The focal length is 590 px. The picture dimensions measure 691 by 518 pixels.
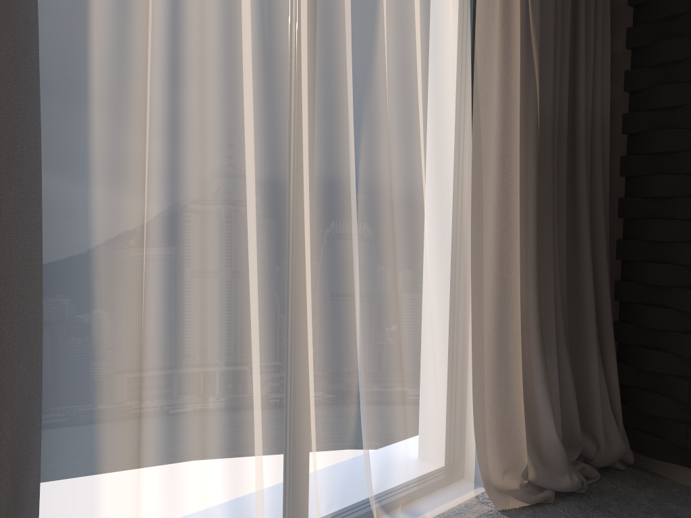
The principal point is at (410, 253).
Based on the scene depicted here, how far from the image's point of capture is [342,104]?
1777 mm

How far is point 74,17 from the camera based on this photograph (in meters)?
1.29

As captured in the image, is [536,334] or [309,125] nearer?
[309,125]

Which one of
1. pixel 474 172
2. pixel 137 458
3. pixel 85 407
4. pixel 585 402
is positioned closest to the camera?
pixel 85 407

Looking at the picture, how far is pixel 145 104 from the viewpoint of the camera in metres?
1.37

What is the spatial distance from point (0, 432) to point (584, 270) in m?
2.20

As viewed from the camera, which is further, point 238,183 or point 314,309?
point 314,309

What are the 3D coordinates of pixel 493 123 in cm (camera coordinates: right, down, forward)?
(33, -51, 233)

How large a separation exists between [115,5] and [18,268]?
2.05 ft

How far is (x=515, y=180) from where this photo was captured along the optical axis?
2354 mm

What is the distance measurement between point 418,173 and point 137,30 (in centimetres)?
98

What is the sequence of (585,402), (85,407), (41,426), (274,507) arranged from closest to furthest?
(41,426), (85,407), (274,507), (585,402)

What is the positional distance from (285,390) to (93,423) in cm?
52

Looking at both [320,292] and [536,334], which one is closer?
[320,292]

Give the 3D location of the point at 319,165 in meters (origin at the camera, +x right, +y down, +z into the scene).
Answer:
(-0.28, -0.27, 1.82)

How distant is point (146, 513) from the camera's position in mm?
1523

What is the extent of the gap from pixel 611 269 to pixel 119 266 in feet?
7.65

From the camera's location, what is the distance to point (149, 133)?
4.78ft

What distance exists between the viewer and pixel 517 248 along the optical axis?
93.1 inches

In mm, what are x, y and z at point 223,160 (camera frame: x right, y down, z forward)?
(-490, -242, 1548)

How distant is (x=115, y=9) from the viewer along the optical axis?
1.35 metres

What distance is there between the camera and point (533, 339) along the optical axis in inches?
94.7

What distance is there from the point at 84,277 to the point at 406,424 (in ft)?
3.98
